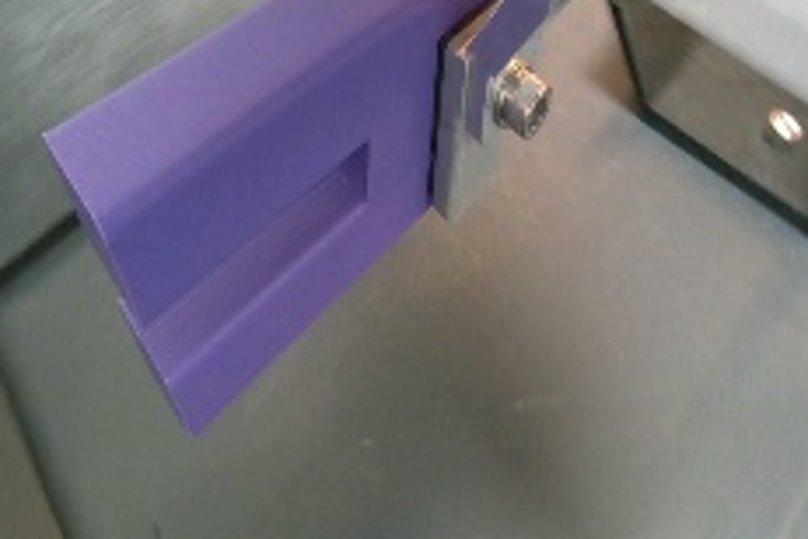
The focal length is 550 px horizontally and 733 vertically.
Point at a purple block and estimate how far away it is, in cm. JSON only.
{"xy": [236, 187], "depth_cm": 9.7}
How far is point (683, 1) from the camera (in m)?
0.06
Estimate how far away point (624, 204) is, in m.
0.22
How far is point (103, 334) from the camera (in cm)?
21.3
